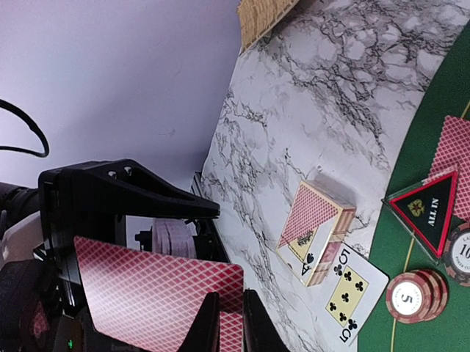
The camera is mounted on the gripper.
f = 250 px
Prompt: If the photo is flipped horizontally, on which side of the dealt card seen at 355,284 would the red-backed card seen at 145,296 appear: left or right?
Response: Right

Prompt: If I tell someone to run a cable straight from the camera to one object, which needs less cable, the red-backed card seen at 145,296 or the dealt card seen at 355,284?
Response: The red-backed card

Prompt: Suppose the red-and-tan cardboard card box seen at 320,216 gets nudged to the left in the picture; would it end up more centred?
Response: Yes

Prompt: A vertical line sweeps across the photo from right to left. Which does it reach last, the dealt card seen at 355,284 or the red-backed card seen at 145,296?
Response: The red-backed card

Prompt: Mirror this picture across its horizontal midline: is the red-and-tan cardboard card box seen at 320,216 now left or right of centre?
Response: Right

